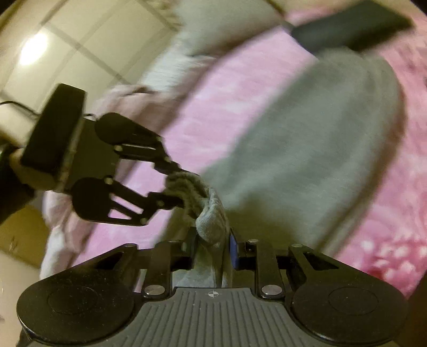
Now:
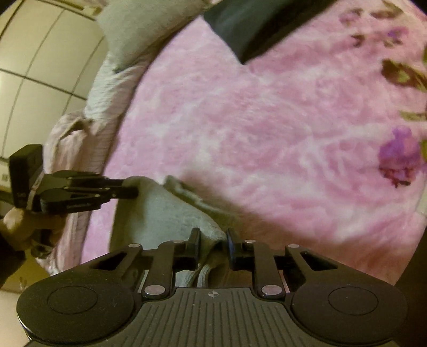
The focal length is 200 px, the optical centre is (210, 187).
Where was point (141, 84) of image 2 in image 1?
[212, 73]
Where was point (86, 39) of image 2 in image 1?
[150, 29]
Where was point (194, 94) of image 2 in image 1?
[280, 83]
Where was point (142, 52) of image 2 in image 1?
[220, 46]
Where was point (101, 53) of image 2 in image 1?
[161, 46]
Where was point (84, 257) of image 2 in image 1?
[98, 226]
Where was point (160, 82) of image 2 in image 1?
[238, 73]
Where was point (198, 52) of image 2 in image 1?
[281, 55]
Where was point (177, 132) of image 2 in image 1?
[260, 108]
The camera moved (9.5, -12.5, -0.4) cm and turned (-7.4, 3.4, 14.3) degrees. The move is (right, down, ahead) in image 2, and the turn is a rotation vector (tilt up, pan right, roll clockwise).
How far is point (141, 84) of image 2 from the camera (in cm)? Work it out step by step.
In image 1: (212, 73)
Lens distortion: too large to triangulate
Depth ≈ 59.1 cm
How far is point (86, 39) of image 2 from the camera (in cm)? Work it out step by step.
In image 1: (150, 29)
Lens distortion: too large to triangulate
Depth ≈ 106.4 cm
